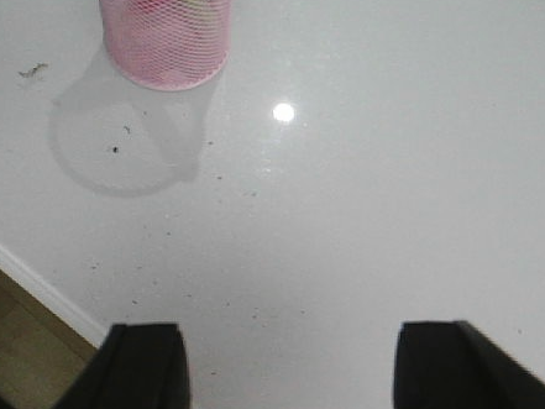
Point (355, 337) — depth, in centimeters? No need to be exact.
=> 34 cm
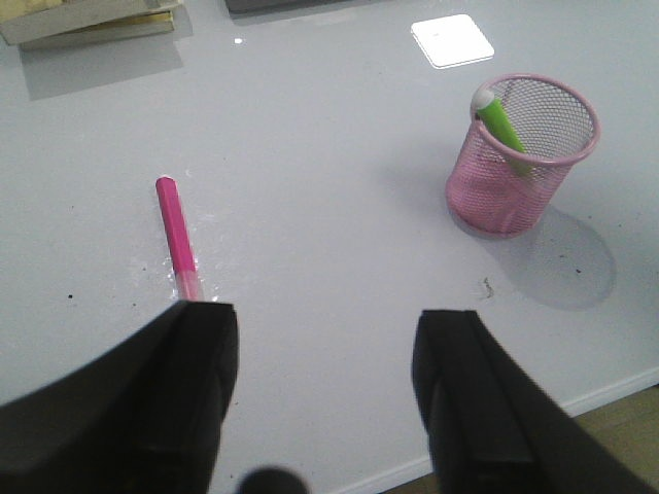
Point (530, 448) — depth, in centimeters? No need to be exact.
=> 7 cm
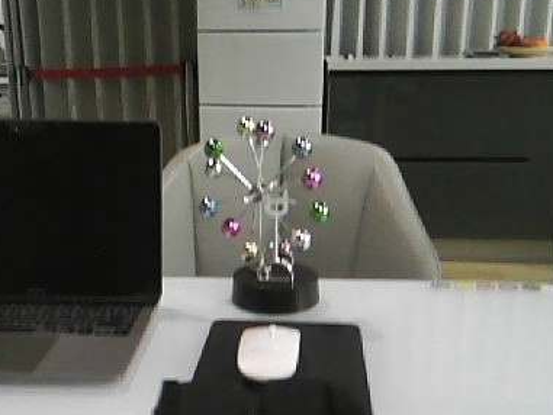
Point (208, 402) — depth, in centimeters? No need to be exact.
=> 11 cm
